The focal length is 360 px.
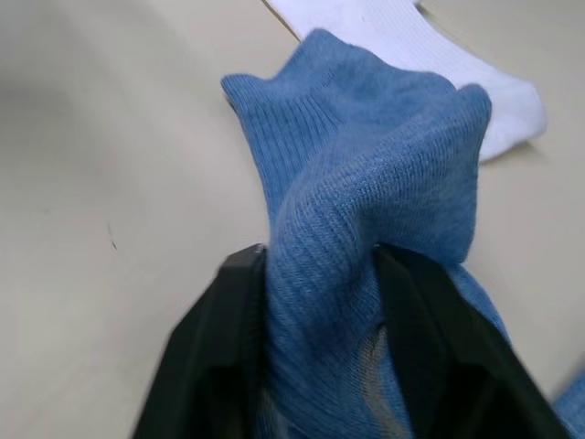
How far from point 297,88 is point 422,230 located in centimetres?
9.1

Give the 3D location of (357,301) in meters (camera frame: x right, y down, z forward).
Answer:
(0.017, 0.021, 0.091)

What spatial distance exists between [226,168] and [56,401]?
0.293ft

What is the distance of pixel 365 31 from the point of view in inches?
7.67

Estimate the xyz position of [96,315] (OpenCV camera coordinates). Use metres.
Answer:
(-0.057, 0.028, 0.104)

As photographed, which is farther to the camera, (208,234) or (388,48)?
(388,48)

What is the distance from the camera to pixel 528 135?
16.2 centimetres

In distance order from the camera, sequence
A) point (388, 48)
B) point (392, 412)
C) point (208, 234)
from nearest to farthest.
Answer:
point (392, 412), point (208, 234), point (388, 48)

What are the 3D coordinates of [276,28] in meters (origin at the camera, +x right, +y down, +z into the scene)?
(-0.008, -0.106, 0.195)

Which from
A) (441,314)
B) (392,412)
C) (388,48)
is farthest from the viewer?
(388,48)

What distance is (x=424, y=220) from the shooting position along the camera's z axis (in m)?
0.094

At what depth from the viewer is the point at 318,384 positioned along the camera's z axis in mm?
83

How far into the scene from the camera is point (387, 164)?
82 millimetres

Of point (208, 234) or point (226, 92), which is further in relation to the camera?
point (226, 92)

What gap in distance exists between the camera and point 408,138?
0.084 metres

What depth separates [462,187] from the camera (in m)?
0.094

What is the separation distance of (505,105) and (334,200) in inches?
5.56

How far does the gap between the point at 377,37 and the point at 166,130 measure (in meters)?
0.127

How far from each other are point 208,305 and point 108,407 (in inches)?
2.07

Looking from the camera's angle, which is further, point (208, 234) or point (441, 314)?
point (208, 234)

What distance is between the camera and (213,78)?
166mm

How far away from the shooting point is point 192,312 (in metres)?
0.068
